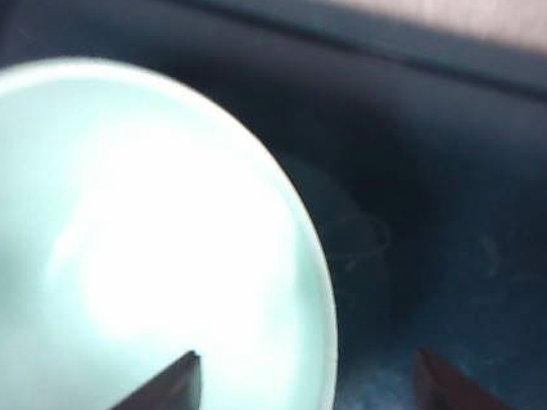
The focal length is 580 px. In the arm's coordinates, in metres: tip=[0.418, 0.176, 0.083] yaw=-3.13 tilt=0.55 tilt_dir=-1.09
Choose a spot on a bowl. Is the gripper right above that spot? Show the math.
Bowl: at (76, 270)
Where the gripper would land: (313, 366)
Gap right in the image ≈ -0.081 m
Gap up in the image ≈ 0.022 m
Image right, in the arm's axes = (cos(yaw), sin(yaw)) = (cos(-3.13), sin(-3.13)) = (-1.000, -0.012)
Image up, in the arm's axes = (-sin(yaw), cos(yaw)) = (0.012, -1.000)
Move = gap right × image right + gap up × image up = -0.081 × (-1.000, -0.012) + 0.022 × (0.012, -1.000) = (0.081, -0.021) m
Goal = tip + move = (0.418, 0.176) + (0.081, -0.021) = (0.499, 0.155) m
Length of the move = √(0.081² + (-0.021)²) = 0.084 m
Lined up (within 0.02 m)? 0.084 ≥ 0.02, so no
